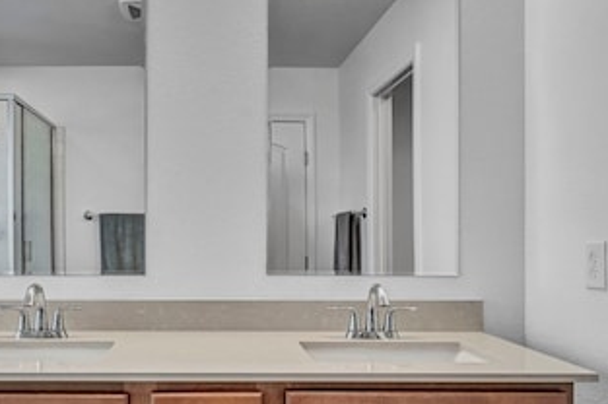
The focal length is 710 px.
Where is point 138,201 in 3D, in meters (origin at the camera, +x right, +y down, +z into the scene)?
(-0.51, 0.00, 2.12)

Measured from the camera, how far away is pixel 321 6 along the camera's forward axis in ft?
7.29

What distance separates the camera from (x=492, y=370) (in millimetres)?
1596

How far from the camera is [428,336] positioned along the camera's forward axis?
83.9 inches

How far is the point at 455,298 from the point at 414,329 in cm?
16

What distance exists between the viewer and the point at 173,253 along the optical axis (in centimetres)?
213

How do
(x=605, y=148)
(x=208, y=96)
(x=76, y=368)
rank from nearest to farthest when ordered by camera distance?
(x=76, y=368) < (x=605, y=148) < (x=208, y=96)

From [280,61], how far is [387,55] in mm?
329

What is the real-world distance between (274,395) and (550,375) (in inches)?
23.4

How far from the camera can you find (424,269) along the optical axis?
7.31 feet

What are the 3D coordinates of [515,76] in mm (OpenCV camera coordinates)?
(637, -378, 2307)

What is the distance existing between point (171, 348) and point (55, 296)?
536 millimetres

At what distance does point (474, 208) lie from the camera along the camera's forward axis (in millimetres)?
2264

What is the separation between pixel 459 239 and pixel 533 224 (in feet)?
0.70

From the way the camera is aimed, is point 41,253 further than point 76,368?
Yes

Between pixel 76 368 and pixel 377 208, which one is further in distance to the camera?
pixel 377 208

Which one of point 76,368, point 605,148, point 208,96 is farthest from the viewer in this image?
point 208,96

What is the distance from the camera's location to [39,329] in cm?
194

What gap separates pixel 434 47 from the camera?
2.27 m

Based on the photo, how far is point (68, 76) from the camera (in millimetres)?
2112

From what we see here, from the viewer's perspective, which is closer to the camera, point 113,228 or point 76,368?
point 76,368

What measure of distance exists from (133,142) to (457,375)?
3.82 ft

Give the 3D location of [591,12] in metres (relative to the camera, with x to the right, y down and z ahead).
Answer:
(0.71, -0.47, 1.93)
